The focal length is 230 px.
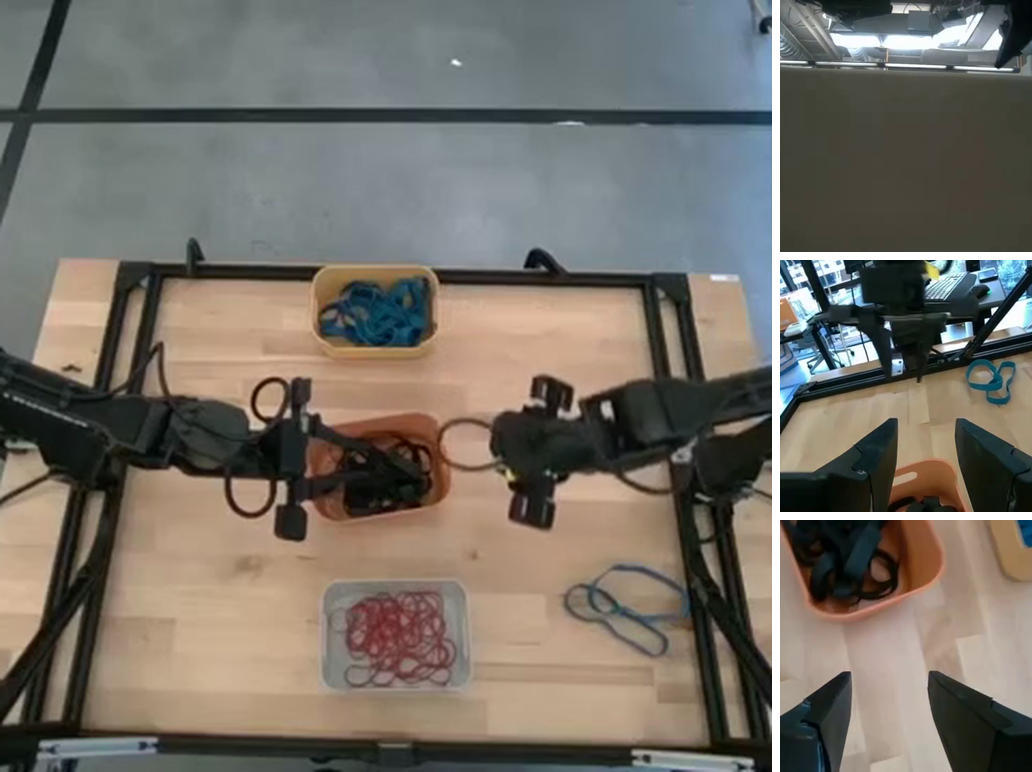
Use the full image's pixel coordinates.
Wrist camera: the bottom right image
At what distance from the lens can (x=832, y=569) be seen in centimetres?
23.1

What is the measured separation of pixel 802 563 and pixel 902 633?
0.146m

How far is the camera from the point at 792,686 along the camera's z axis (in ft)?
0.812

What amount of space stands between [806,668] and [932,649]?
0.159 meters

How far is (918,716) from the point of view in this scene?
0.286 metres

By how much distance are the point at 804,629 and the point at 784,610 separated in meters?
0.033

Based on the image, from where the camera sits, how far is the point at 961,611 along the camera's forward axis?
32.1cm

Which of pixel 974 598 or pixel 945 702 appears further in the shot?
pixel 974 598

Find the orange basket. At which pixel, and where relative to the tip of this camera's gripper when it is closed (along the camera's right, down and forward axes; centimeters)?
(860, 562), offset (-3.8, -10.4, 11.8)

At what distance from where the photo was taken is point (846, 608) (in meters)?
0.260

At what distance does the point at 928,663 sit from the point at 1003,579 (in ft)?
0.541

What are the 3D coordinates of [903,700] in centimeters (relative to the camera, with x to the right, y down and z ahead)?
(-0.4, 6.6, 28.3)

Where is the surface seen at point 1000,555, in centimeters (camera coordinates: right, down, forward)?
(13.0, -12.7, 34.5)

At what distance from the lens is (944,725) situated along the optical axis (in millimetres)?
93

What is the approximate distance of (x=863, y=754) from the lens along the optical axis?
0.261 metres

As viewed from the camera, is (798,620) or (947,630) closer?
(798,620)

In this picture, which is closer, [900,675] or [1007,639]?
[900,675]

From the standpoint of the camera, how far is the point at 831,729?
67 mm
